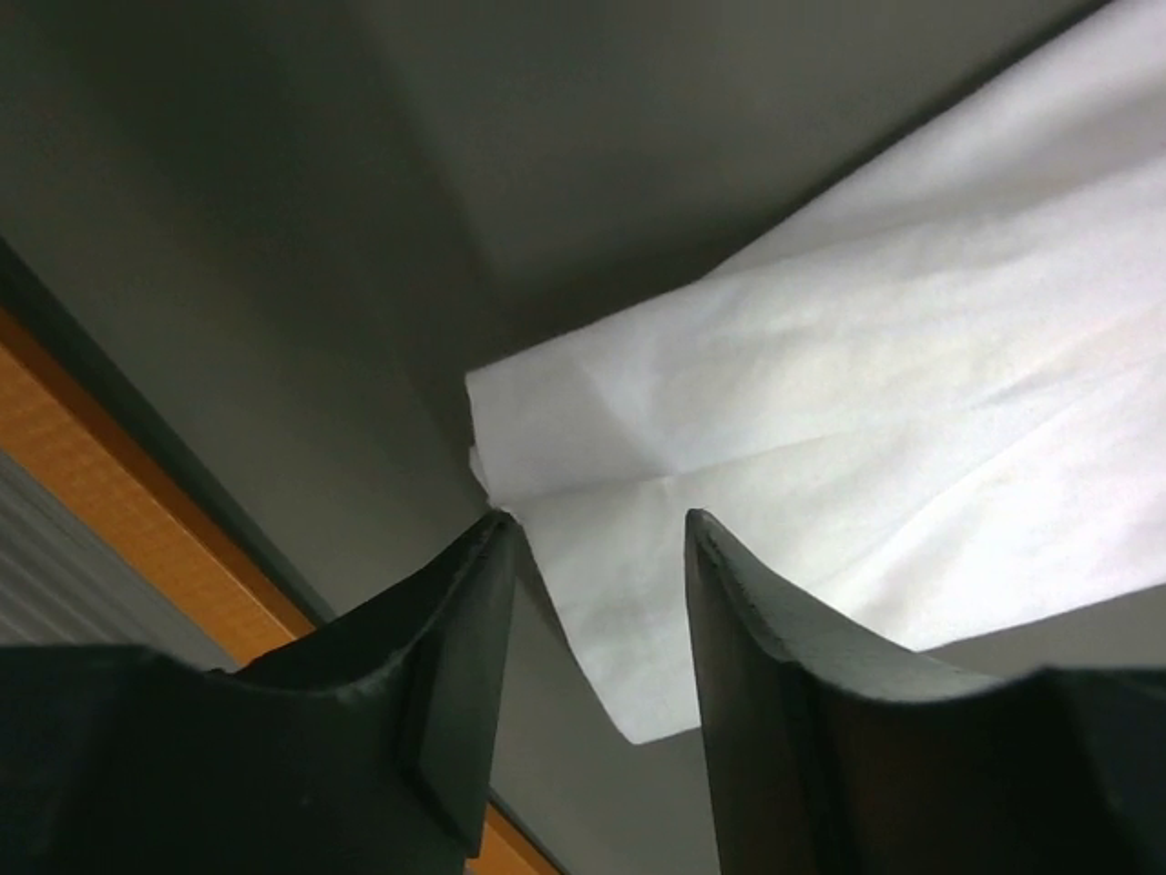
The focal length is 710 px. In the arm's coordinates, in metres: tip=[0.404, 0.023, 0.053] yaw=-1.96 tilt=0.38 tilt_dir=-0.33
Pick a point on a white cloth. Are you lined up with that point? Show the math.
White cloth: at (908, 392)
Spot straight below the gripper: (598, 509)
Error right in the picture ≈ 0.062 m
Error up in the picture ≈ 0.028 m
Picture right, in the arm's axes = (cos(yaw), sin(yaw)) = (cos(-1.96), sin(-1.96)) = (-0.379, -0.925)
Picture up, in the arm's axes = (-sin(yaw), cos(yaw)) = (0.925, -0.379)
Move = error right · picture right + error up · picture up = 0.062 · (-0.379, -0.925) + 0.028 · (0.925, -0.379) = (0.002, -0.068) m
New position = tip + move = (0.404, 0.023) + (0.002, -0.068) = (0.406, -0.045) m
Distance to move = √(0.002² + (-0.068)²) = 0.068 m
Lined up (within 0.02 m)? 0.068 ≥ 0.02, so no
